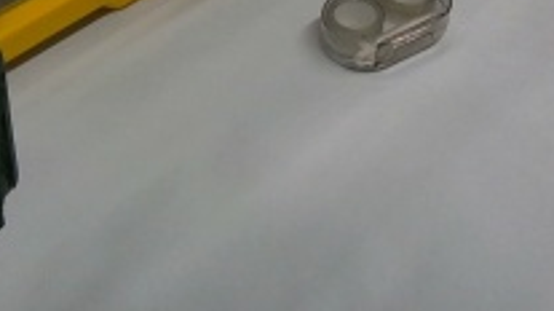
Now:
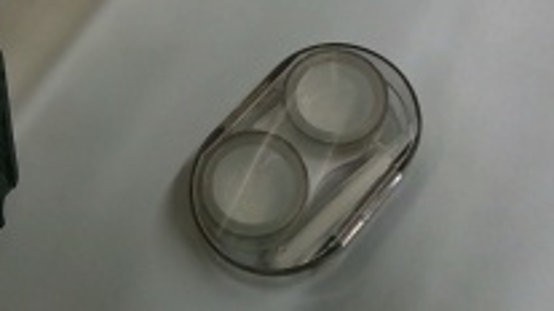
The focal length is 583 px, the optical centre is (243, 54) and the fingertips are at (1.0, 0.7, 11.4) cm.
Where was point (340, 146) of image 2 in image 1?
[403, 8]
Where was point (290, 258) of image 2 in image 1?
[366, 53]
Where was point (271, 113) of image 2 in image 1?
out of view
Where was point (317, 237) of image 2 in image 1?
[381, 40]
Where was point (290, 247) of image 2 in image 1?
[367, 42]
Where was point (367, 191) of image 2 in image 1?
[412, 30]
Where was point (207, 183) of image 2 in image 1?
[332, 10]
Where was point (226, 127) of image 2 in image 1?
out of view
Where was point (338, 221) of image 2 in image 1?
[392, 35]
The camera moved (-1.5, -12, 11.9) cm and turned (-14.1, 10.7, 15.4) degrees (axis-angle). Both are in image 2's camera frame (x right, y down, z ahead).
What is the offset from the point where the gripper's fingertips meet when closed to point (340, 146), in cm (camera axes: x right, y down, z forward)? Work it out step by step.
Match in image 1: (403, 8)
Lens distortion: small
Corrected for the turn = (403, 8) rotated by (14.1, -10.7, -15.4) degrees = (259, -165)
Disparity in y = -165 − 146 = -311 px
Pixels from centre = -165 − 54 = -219 px
Depth = (focal length × move down − pixels from centre × move ahead) ÷ disparity = (583 × (-12) − (-219) × 11.9) ÷ (-311) = (-6996 − (-2606.1)) ÷ (-311) = -4389.9 ÷ (-311) = 14.1 cm
Right of the camera = (x − centre x) × depth ÷ focal length = (340 − 243) × 14.1 ÷ 583 = 2.3 cm
Down from the camera = (y − centre y) × depth ÷ focal length = (146 − 54) × 14.1 ÷ 583 = 2.2 cm
From the fingertips = (right, down, depth) − fingertips = (2.3, 2.2, 14.1) − (1.0, 0.7, 11.4) = (1.3, 1.5, 2.7) cm
Would closing now pinch that exact spot? no
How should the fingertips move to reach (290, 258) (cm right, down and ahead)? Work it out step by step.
Match in image 1: (366, 53)
Lens distortion: small
Corrected for the turn = (366, 53) rotated by (14.1, -10.7, -15.4) degrees = (234, -110)
Disparity in y = -110 − 258 = -368 px
Pixels from centre = -110 − 54 = -164 px
Depth = (focal length × move down − pixels from centre × move ahead) ÷ disparity = (583 × (-12) − (-164) × 11.9) ÷ (-368) = (-6996 − (-1951.6)) ÷ (-368) = -5044.4 ÷ (-368) = 13.7 cm
Right of the camera = (x − centre x) × depth ÷ focal length = (290 − 243) × 13.7 ÷ 583 = 1.1 cm
Down from the camera = (y − centre y) × depth ÷ focal length = (258 − 54) × 13.7 ÷ 583 = 4.8 cm
From the fingertips = (right, down, depth) − fingertips = (1.1, 4.8, 13.7) − (1.0, 0.7, 11.4) = (0.1, 4.1, 2.3) cm
Would closing now pinch that exact spot? no
